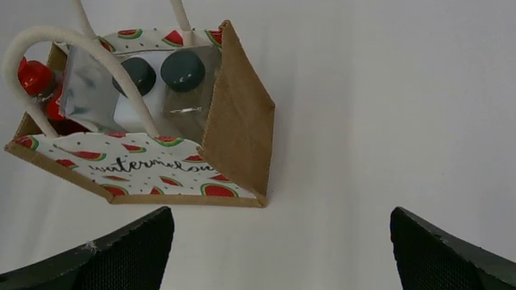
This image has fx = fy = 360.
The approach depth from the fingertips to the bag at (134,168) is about 15.5 cm.
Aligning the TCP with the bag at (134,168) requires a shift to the left.
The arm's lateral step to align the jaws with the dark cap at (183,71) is 8.3 cm left.
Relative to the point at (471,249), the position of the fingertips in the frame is higher.
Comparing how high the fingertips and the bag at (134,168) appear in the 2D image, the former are lower.
